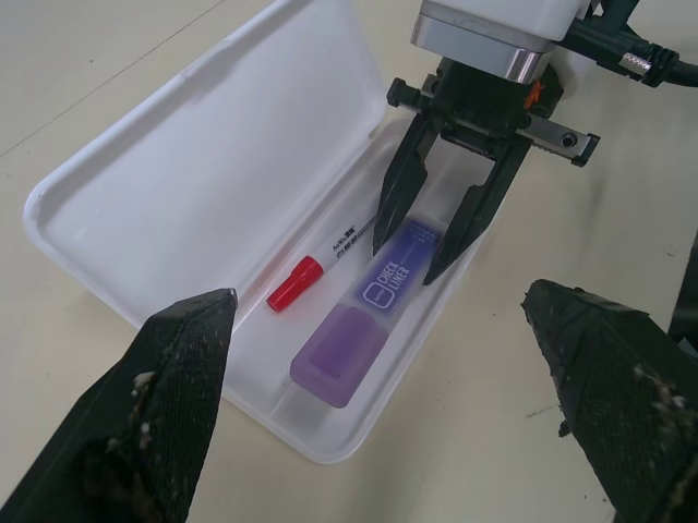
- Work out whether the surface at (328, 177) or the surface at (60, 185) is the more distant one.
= surface at (328, 177)
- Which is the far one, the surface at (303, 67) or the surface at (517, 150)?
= surface at (303, 67)
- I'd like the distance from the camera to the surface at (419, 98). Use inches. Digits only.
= 8.3
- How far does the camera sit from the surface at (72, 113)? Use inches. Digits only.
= 11.6
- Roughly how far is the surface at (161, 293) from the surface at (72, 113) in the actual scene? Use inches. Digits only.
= 7.4
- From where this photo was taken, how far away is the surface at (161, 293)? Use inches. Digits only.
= 7.7
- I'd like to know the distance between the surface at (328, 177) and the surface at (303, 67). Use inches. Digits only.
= 2.4
